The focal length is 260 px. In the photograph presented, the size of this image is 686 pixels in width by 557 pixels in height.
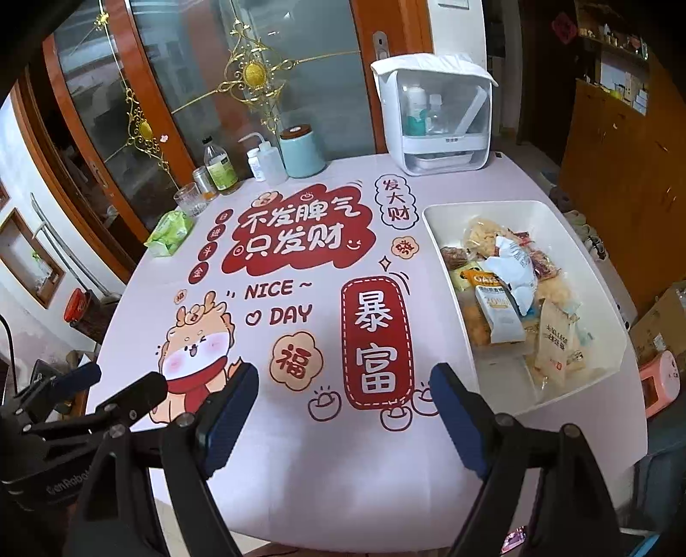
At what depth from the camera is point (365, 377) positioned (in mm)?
332

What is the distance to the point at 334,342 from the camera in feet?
1.215

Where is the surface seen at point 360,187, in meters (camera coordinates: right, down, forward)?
(0.040, -0.261, 0.598)

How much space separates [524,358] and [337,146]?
2.470 ft

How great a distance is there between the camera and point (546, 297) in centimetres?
30.4

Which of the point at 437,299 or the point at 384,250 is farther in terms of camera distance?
the point at 384,250

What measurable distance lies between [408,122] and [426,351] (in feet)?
1.666

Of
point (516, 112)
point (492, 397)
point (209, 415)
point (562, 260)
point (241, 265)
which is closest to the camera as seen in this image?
point (209, 415)

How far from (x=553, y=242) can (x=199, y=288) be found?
0.685m

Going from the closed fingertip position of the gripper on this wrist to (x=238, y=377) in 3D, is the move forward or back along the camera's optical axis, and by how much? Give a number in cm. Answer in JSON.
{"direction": "back", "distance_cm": 3.2}

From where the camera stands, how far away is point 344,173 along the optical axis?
65.3 centimetres

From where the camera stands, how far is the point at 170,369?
38.6cm

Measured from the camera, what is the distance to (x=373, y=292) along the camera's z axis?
1.342ft

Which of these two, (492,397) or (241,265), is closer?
(492,397)

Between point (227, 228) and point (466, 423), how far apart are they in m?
0.660

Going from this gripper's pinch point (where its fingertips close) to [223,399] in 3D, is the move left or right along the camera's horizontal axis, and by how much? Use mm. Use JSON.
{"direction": "left", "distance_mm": 45}

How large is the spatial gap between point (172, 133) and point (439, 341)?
935mm

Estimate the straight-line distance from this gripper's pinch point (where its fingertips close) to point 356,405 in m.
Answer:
0.211

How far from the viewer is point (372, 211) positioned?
53.1 centimetres

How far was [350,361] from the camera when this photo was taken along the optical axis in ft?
1.144

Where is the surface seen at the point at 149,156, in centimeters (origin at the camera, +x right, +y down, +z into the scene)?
(-72.8, -52.2, 67.9)

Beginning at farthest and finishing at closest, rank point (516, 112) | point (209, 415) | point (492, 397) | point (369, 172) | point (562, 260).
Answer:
point (516, 112), point (369, 172), point (562, 260), point (492, 397), point (209, 415)

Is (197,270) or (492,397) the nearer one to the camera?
(492,397)

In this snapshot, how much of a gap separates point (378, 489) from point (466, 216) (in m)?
0.416

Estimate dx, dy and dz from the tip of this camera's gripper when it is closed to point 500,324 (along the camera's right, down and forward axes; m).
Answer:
(0.179, -0.002, 0.132)

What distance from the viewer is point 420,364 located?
32.8 centimetres

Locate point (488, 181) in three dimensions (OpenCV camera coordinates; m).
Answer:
(0.366, -0.286, 0.544)
